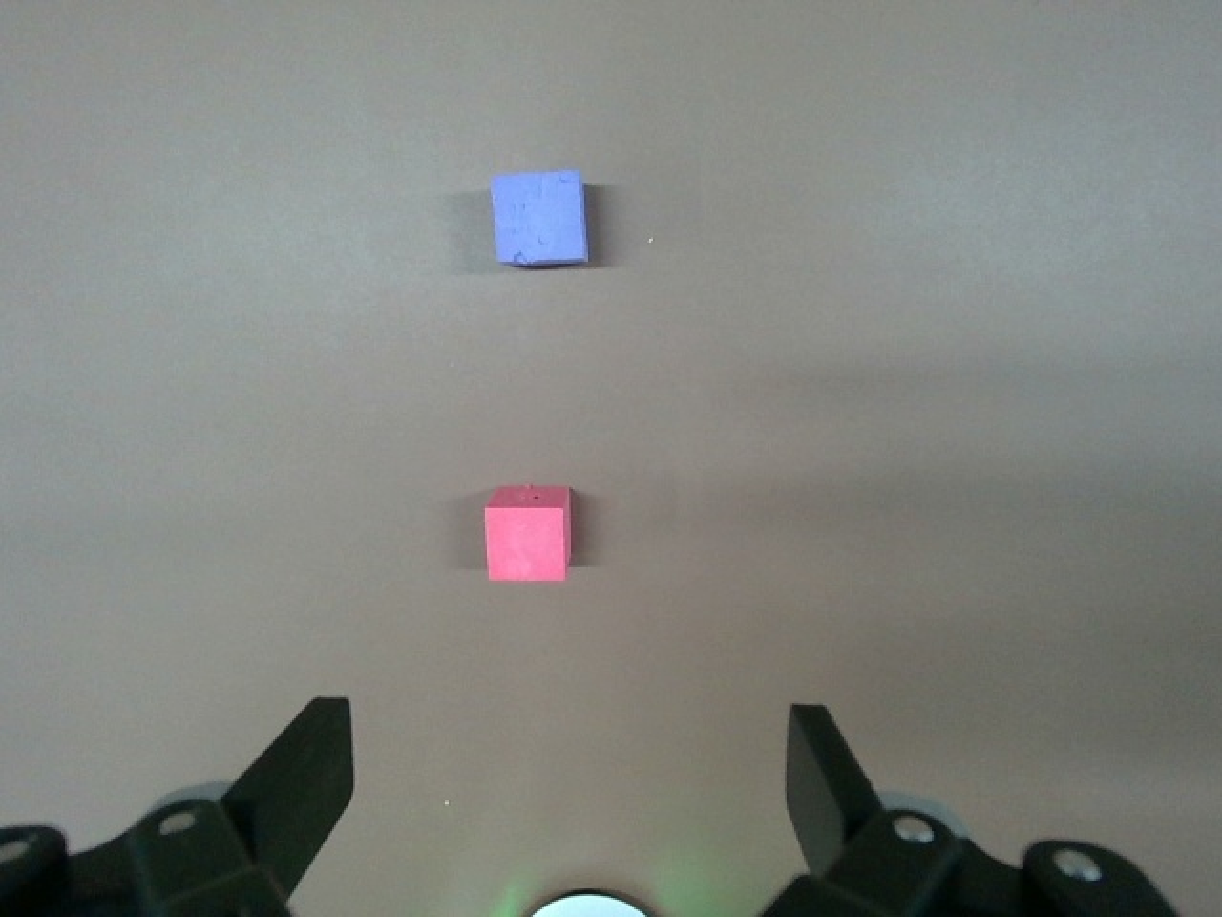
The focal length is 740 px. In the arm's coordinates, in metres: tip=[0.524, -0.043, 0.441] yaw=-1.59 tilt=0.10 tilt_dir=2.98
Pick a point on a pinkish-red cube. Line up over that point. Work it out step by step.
Pinkish-red cube: at (529, 533)
Where the gripper would land: (612, 441)
Error right in the image: about -0.063 m
Error up in the image: about -0.061 m
Image right, in the arm's axes = (cos(yaw), sin(yaw)) = (cos(-1.59), sin(-1.59)) = (-0.019, -1.000)
Image up, in the arm's axes = (-sin(yaw), cos(yaw)) = (1.000, -0.019)
Move = error right * image right + error up * image up = -0.063 * (-0.019, -1.000) + (-0.061) * (1.000, -0.019) = (-0.060, 0.064) m
New position = tip + move = (0.524, -0.043) + (-0.060, 0.064) = (0.464, 0.021) m
Distance to move = sqrt((-0.060)^2 + 0.064^2) = 0.088 m
Lined up before moving (within 0.02 m)? 0.088 >= 0.02, so no
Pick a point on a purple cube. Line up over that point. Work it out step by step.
Purple cube: at (537, 218)
Where the gripper would land: (612, 441)
Error right in the image: about -0.047 m
Error up in the image: about 0.167 m
Image right, in the arm's axes = (cos(yaw), sin(yaw)) = (cos(-1.59), sin(-1.59)) = (-0.019, -1.000)
Image up, in the arm's axes = (-sin(yaw), cos(yaw)) = (1.000, -0.019)
Move = error right * image right + error up * image up = -0.047 * (-0.019, -1.000) + 0.167 * (1.000, -0.019) = (0.168, 0.044) m
New position = tip + move = (0.524, -0.043) + (0.168, 0.044) = (0.692, 0.001) m
Distance to move = sqrt(0.168^2 + 0.044^2) = 0.174 m
Lined up before moving (within 0.02 m)? 0.174 >= 0.02, so no
